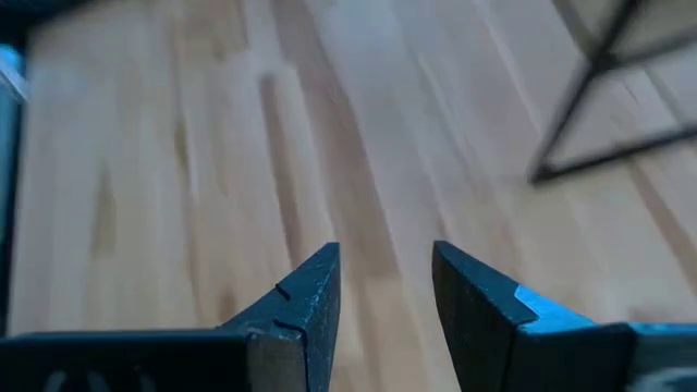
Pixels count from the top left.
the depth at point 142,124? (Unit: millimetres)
387 mm or so.
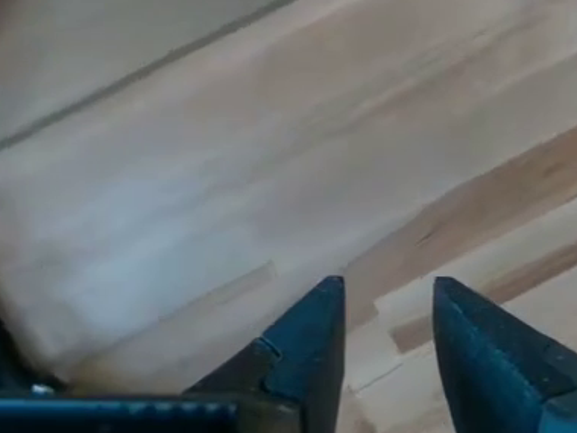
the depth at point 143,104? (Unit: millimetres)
318 mm or so.
